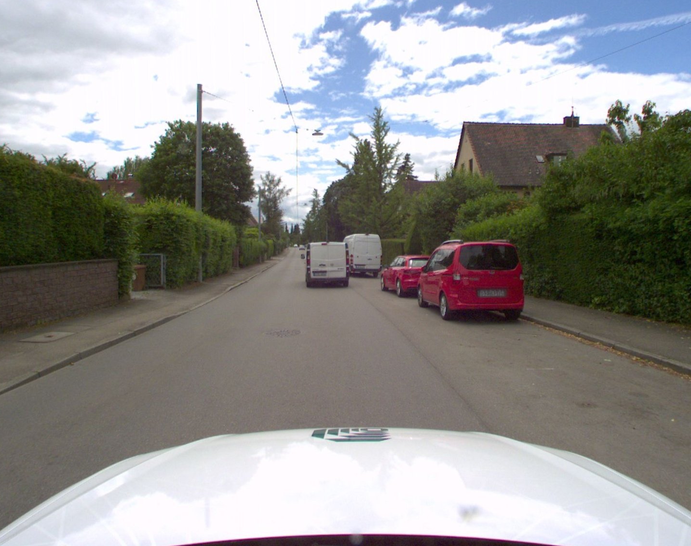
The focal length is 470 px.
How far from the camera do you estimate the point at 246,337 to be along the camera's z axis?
8.16 meters

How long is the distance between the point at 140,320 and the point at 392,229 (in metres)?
39.9

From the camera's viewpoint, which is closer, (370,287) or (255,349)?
(255,349)

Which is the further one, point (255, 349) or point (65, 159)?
point (65, 159)

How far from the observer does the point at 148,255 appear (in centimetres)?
1737

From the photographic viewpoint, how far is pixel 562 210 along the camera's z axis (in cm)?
1178

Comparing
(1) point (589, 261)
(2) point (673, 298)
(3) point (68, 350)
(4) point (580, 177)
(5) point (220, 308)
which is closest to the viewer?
(3) point (68, 350)

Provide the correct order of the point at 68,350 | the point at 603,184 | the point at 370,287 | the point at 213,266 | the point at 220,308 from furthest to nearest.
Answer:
the point at 213,266, the point at 370,287, the point at 220,308, the point at 603,184, the point at 68,350

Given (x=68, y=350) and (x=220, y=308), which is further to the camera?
(x=220, y=308)

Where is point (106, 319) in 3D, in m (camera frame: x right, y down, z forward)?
(-5.17, 0.97, 10.14)

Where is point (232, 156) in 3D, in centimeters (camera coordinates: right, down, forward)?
(-871, -893, 3570)

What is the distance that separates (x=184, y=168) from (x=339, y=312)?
87.7ft

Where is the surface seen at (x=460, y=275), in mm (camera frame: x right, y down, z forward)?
(2416, 42, 9829)

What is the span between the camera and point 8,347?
7264 millimetres

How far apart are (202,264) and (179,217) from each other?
16.2 ft

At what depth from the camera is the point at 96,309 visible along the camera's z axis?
11.3 m

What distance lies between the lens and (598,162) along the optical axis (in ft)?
32.8

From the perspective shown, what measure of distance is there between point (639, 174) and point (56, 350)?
1086 centimetres

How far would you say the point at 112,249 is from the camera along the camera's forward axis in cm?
1263

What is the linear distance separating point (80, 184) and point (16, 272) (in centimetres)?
318

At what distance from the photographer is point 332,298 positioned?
1482 centimetres

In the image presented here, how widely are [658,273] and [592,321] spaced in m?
1.44

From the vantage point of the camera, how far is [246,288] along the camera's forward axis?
20105 millimetres
